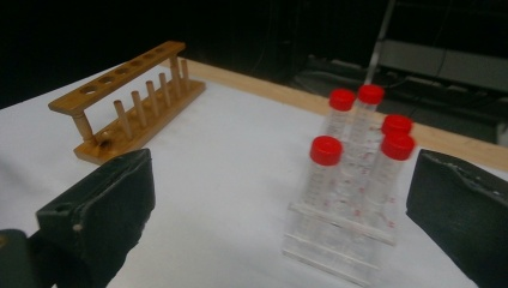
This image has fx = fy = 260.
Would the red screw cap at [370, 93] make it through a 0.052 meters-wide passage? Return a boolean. true
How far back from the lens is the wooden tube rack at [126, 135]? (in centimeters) about 35.1 centimeters
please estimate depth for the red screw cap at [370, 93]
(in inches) about 9.1 inches
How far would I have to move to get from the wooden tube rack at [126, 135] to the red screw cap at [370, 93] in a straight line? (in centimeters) about 30.3 centimeters
